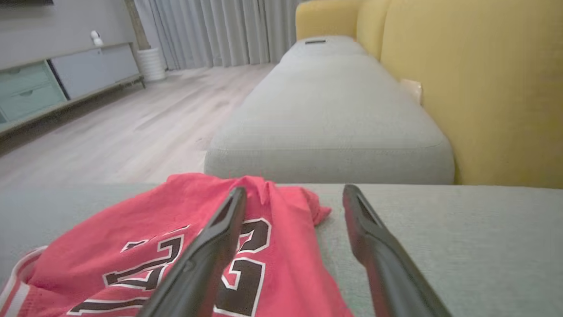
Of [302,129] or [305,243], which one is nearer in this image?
[305,243]

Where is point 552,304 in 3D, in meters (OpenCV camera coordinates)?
(0.203, 0.109, 0.153)

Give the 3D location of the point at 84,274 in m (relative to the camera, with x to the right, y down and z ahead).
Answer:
(-0.156, 0.092, 0.185)

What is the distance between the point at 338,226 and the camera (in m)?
0.247

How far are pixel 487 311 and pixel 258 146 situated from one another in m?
0.445

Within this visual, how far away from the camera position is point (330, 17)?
7.777 feet

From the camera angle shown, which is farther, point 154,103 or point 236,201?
point 154,103

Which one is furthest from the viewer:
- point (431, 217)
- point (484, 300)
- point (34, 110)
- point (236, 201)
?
point (34, 110)

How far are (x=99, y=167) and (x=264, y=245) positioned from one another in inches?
54.94

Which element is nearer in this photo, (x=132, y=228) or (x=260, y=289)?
(x=260, y=289)

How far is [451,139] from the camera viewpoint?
51.7 cm

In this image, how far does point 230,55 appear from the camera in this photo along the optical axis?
11.622ft

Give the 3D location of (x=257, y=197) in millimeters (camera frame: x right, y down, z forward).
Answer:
(-23, 38, 230)

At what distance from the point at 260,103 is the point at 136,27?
3.064m

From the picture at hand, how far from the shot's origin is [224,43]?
3478 millimetres

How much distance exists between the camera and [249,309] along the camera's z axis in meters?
0.164

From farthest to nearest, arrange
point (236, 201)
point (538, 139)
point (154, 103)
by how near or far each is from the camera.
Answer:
point (154, 103), point (538, 139), point (236, 201)

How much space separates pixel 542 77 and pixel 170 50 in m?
4.154

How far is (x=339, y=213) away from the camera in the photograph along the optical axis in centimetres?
26.6

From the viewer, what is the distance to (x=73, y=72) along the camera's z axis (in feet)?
6.545

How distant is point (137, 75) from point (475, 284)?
3239 millimetres

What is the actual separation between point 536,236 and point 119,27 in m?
3.818

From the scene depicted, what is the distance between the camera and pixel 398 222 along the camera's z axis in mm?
245
